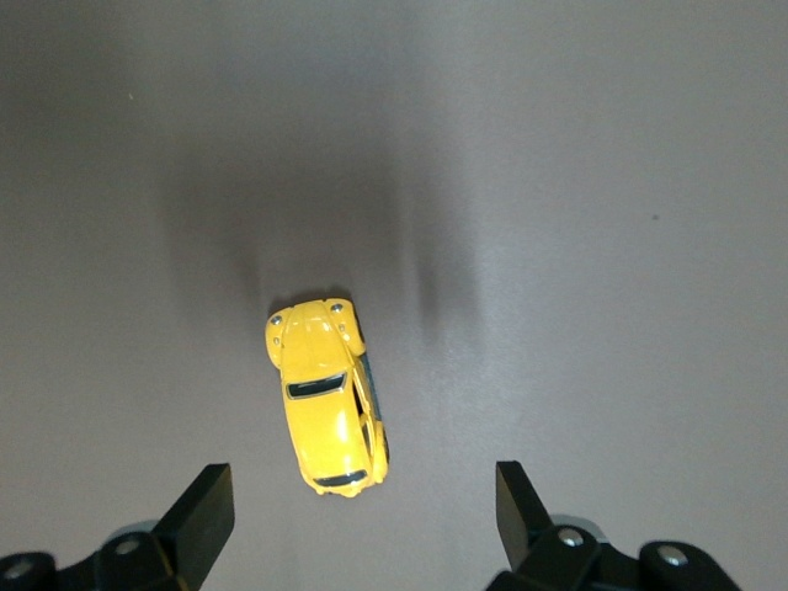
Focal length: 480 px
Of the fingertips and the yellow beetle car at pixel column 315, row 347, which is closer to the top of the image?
The yellow beetle car at pixel column 315, row 347 is nearer the top of the image than the fingertips.
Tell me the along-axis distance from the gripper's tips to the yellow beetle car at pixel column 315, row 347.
6 centimetres along the approach axis.
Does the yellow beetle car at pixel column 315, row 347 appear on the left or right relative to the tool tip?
Left!
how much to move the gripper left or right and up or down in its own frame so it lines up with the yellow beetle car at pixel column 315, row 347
It's 3 centimetres left and 3 centimetres up in the gripper's frame.
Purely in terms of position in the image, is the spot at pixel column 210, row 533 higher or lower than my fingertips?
In the image, the spot at pixel column 210, row 533 appears lower than the fingertips.
